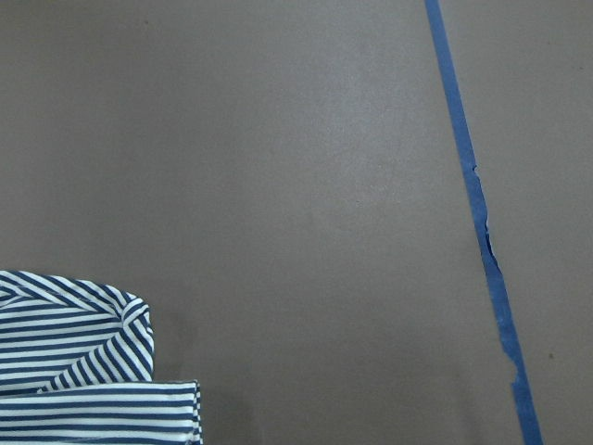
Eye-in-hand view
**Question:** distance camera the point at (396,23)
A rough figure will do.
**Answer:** Approx. 32 cm.

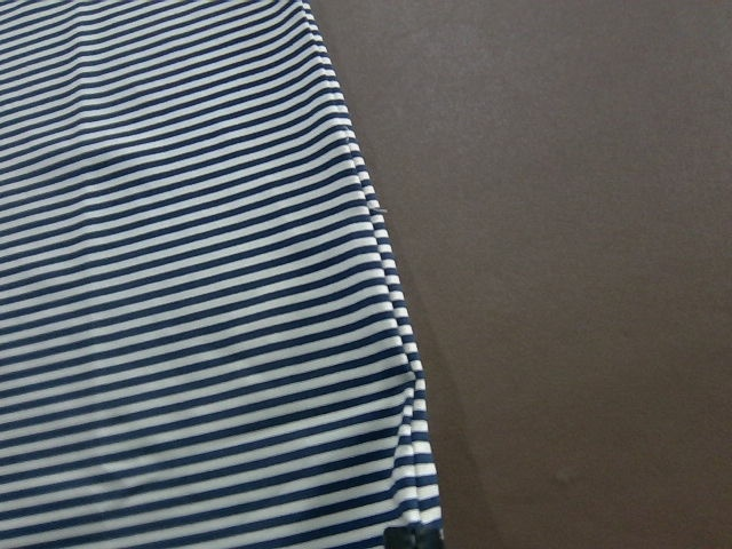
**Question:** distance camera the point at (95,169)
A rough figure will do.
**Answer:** Approx. 23 cm.

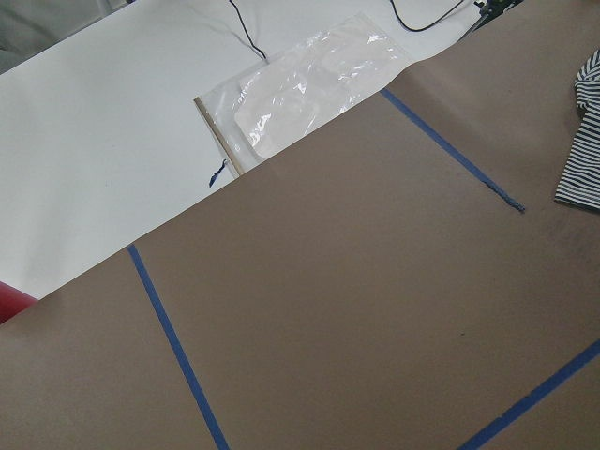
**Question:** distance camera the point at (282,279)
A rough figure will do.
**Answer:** Approx. 50 cm.

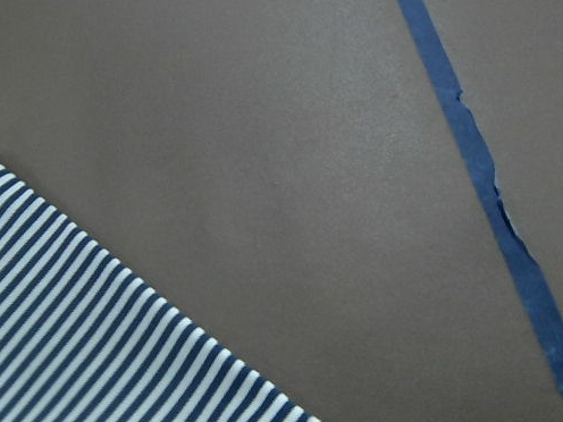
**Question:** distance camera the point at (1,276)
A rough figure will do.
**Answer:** Approx. 21 cm.

